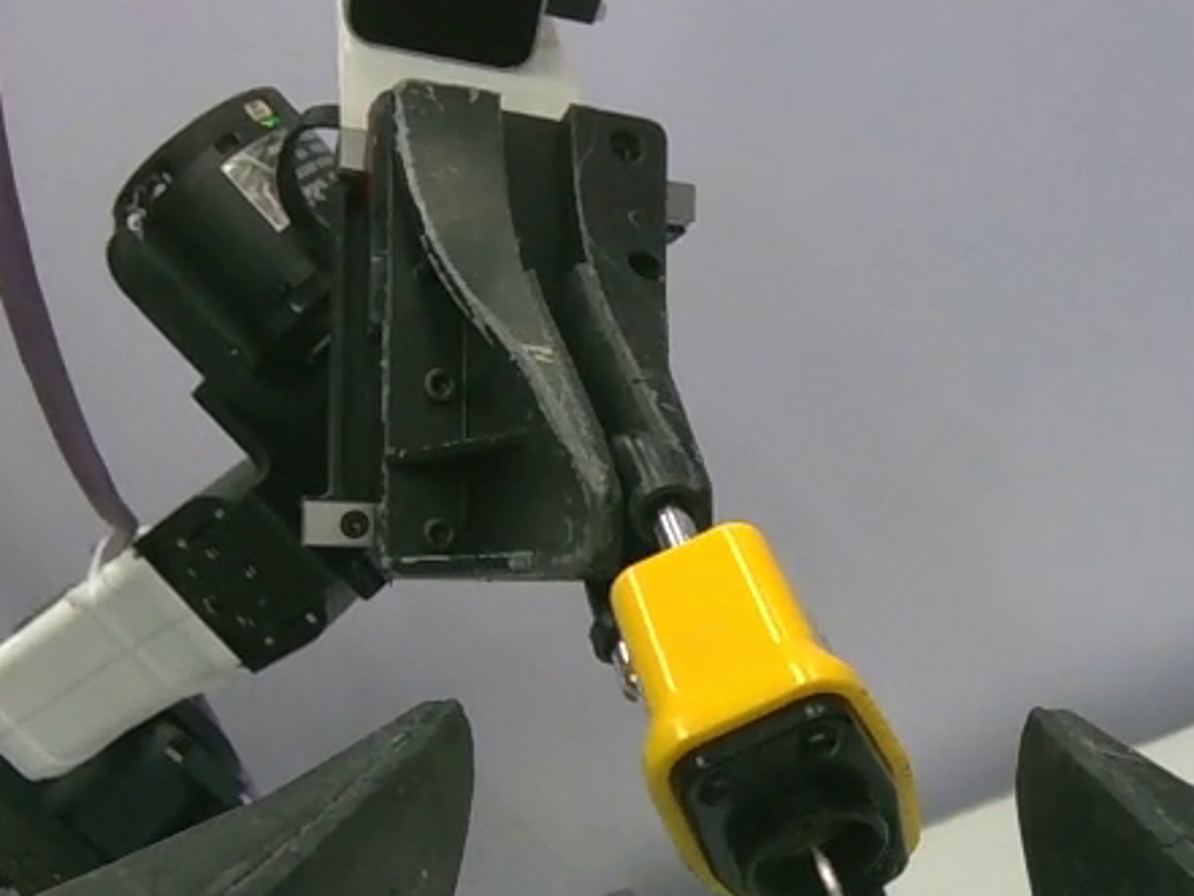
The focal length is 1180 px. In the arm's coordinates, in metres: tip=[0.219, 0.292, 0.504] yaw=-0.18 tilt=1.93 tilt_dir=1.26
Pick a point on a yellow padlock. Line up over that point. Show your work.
Yellow padlock: pixel (748, 702)
Spot straight below the gripper: (742, 732)
Gap right in the picture ≈ 0.003 m
Gap up in the picture ≈ -0.006 m (as if seen from straight overhead; perspective puts the point's pixel above the landing spot)
Picture right, in the arm's axes = (cos(yaw), sin(yaw)) = (cos(-0.18), sin(-0.18)) = (0.984, -0.179)
Picture up, in the arm's axes = (-sin(yaw), cos(yaw)) = (0.179, 0.984)
Move = gap right · picture right + gap up · picture up = 0.003 · (0.984, -0.179) + (-0.006) · (0.179, 0.984) = (0.002, -0.006) m
Target = tip + move = (0.219, 0.292) + (0.002, -0.006) = (0.221, 0.286) m
Distance to move = √(0.002² + (-0.006)²) = 0.006 m
Lined up to begin with (within 0.02 m)? 0.006 < 0.02, so yes
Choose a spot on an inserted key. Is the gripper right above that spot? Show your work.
Inserted key: pixel (832, 894)
Spot straight below the gripper: (742, 732)
Gap right in the picture ≈ 0.006 m
Gap up in the picture ≈ -0.016 m
Picture right, in the arm's axes = (cos(yaw), sin(yaw)) = (cos(-0.18), sin(-0.18)) = (0.984, -0.179)
Picture up, in the arm's axes = (-sin(yaw), cos(yaw)) = (0.179, 0.984)
Move = gap right · picture right + gap up · picture up = 0.006 · (0.984, -0.179) + (-0.016) · (0.179, 0.984) = (0.003, -0.017) m
Target = tip + move = (0.219, 0.292) + (0.003, -0.017) = (0.222, 0.275) m
Distance to move = √(0.003² + (-0.017)²) = 0.017 m
Lined up (within 0.02 m)? 0.017 < 0.02, so yes
